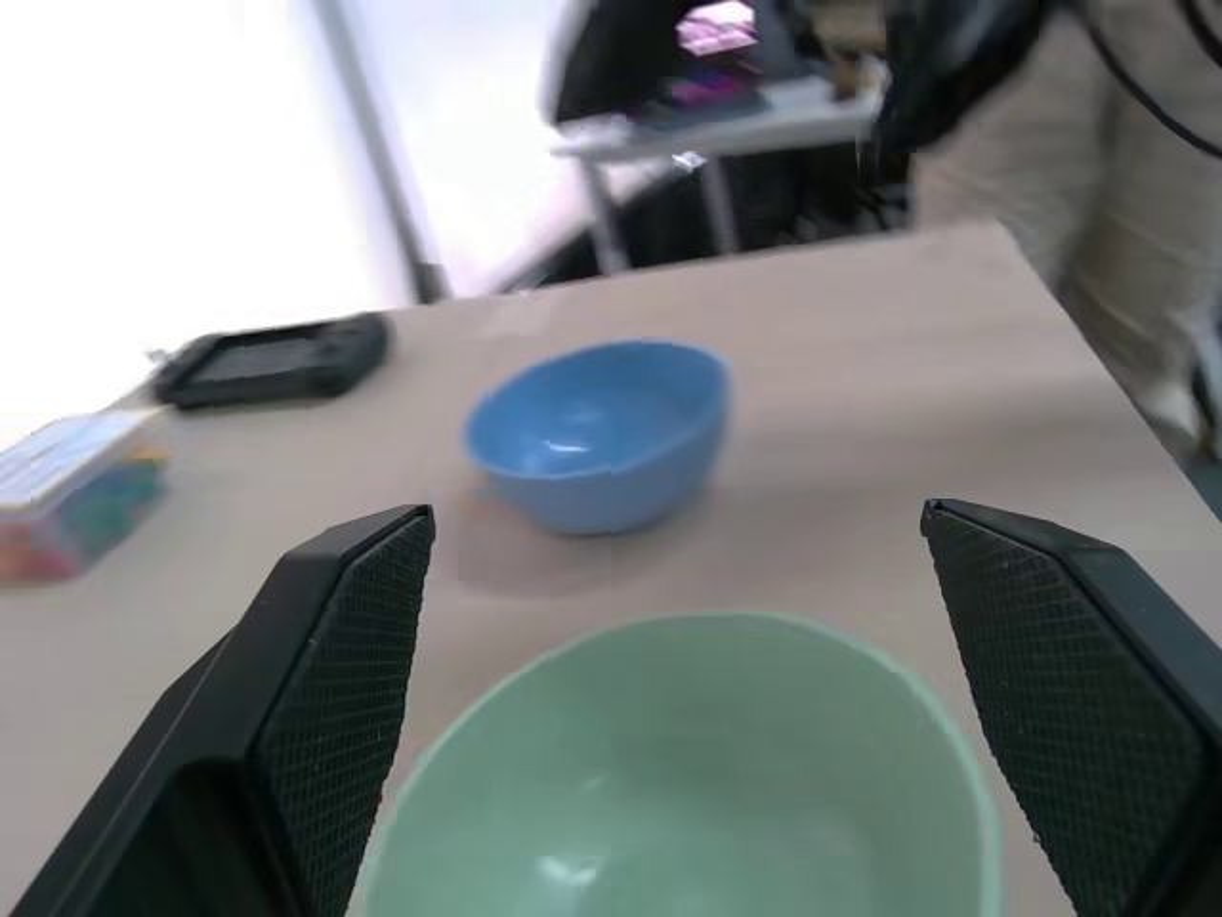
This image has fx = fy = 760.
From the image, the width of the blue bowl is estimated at 119mm.
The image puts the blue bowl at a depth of 427mm.
